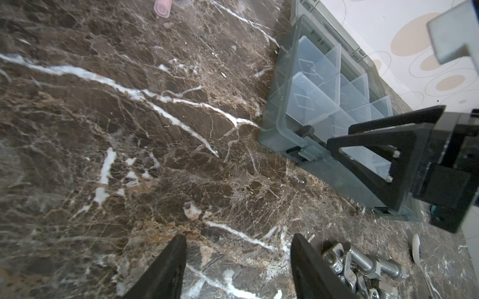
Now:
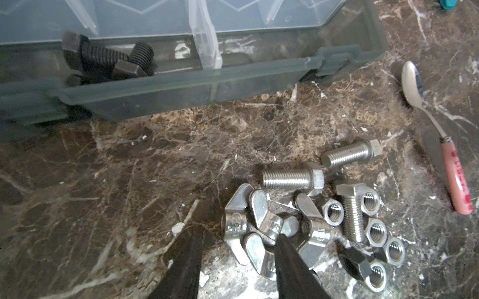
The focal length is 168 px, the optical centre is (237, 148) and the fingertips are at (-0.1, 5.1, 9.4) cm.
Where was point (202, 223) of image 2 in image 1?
[315, 250]
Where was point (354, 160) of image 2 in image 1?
[387, 272]
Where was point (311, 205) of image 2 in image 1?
[364, 284]
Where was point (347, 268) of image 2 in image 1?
out of view
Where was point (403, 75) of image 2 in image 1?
[413, 240]
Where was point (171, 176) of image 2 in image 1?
[307, 212]
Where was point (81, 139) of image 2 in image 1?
[281, 163]
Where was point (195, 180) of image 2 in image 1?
[316, 222]
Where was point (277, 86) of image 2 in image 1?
[359, 200]
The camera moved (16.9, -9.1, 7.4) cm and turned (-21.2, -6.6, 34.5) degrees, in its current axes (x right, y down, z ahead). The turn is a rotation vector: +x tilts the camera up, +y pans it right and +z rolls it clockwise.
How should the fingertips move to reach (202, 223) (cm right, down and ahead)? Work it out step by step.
In image 1: (315, 250)
Lens distortion: small
Without the rotation = (315, 250) rotated by (21.2, 6.6, -34.5) degrees = (357, 122)
Parallax in x = 357 − 202 = 155 px
Pixels from centre = 357 − 237 = 120 px
Depth = (focal length × move right − pixels from centre × move ahead) ÷ parallax = (168 × 16.9 − 120 × 7.4) ÷ 155 = (2839.2 − 888) ÷ 155 = 1951.2 ÷ 155 = 12.6 cm
Right of the camera ≈ -2.7 cm
Down from the camera ≈ 5.2 cm
From the fingertips = (right, down, depth) − fingertips = (-2.7, 5.2, 12.6) − (-0.1, 5.1, 9.4) = (-2.6, 0.1, 3.2) cm
Between the fingers? no
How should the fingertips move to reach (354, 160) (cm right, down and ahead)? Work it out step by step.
In image 1: (387, 272)
Lens distortion: small
Without the rotation = (387, 272) rotated by (21.2, 6.6, -34.5) degrees = (438, 98)
Parallax in x = 438 − 354 = 84 px
Pixels from centre = 438 − 237 = 201 px
Depth = (focal length × move right − pixels from centre × move ahead) ÷ parallax = (168 × 16.9 − 201 × 7.4) ÷ 84 = (2839.2 − 1487.4) ÷ 84 = 1351.8 ÷ 84 = 16.1 cm
Right of the camera ≈ 11.2 cm
Down from the camera ≈ 1.0 cm
From the fingertips = (right, down, depth) − fingertips = (11.2, 1.0, 16.1) − (-0.1, 5.1, 9.4) = (11.3, -4.1, 6.7) cm
Between the fingers? no
